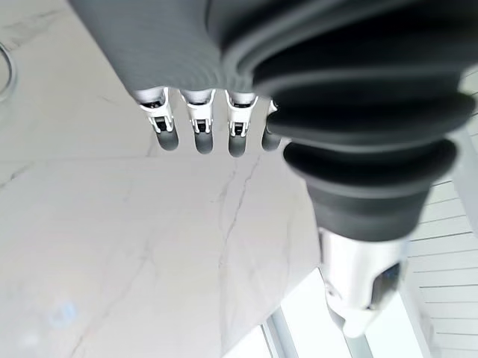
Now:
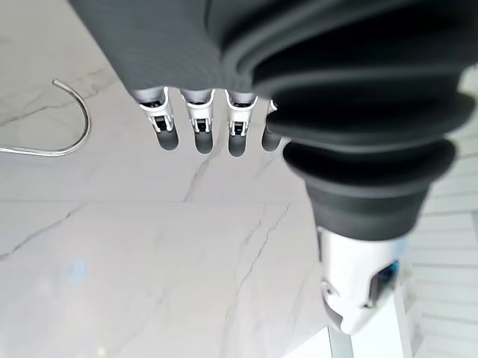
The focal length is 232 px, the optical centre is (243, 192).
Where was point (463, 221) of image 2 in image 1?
hidden
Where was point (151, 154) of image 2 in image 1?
[96, 104]
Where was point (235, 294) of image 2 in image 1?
[224, 245]
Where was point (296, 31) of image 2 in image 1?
on the gripper
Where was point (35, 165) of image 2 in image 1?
out of view
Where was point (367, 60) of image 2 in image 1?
on the gripper
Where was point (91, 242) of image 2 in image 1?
[44, 204]
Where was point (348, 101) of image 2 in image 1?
on the gripper
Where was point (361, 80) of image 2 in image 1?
on the gripper
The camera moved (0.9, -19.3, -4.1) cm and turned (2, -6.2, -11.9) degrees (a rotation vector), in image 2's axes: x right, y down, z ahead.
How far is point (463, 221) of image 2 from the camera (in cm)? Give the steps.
Match in image 1: hidden, so can't triangulate
Depth by eye ≈ 102.0 cm
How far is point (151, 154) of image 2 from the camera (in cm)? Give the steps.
Match in image 1: (96, 104)
Lens distortion: small
With the camera's turn undone = (96, 104) rotated by (-2, 6.2, 11.9) degrees = (149, 94)
Shift in y = 94 - 154 = -60 px
Pixels from centre = 94 - 192 = -98 px
Depth = (focal length * move down - pixels from centre * move ahead) / shift = (232 * (-19.3) - (-98) * (-4.1)) / (-60) = (-4477.6 - 401.8) / (-60) = -4879.4 / (-60) = 81.3 cm
